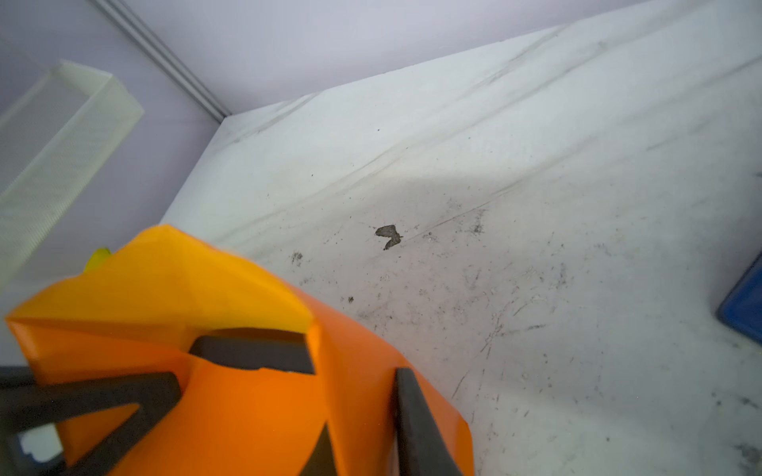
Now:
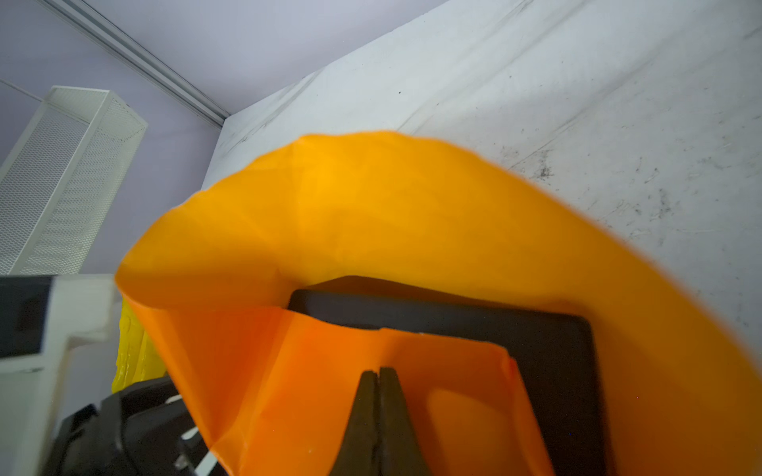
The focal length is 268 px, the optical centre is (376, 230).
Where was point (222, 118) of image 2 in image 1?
[222, 116]
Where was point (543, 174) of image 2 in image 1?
[476, 230]
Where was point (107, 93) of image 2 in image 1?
[110, 77]
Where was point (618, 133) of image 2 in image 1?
[540, 207]
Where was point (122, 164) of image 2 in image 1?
[111, 143]
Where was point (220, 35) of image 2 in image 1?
[231, 43]
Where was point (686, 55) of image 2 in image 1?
[603, 153]
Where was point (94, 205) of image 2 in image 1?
[74, 177]
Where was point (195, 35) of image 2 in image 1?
[208, 39]
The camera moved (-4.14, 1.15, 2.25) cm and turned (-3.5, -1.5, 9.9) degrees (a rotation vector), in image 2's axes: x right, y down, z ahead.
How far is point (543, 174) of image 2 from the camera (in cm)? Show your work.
Match in image 1: (476, 230)
Lens distortion: small
Without the rotation = (476, 230) rotated by (3.5, 1.5, -9.9) degrees = (482, 196)
Shift in x = 482 - 543 = -61 px
Pixels from centre = 482 - 376 = 106 px
Depth = (focal length * move right - pixels from centre * move ahead) / shift = (268 * (-4.14) - 106 * 2.25) / (-61) = (-1109.52 - 238.5) / (-61) = -1348.02 / (-61) = 22.1 cm
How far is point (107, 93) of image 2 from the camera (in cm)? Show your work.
Match in image 1: (110, 77)
Lens distortion: small, but non-square pixels can throw off triangulation
Depth ≈ 36.0 cm
